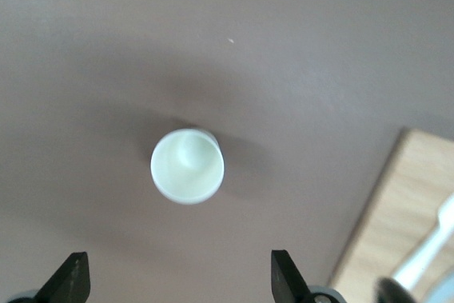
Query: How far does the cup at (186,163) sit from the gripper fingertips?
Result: 22.6 cm
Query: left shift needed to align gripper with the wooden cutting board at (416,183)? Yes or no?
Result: no
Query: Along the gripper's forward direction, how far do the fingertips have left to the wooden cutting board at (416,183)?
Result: 18.9 cm
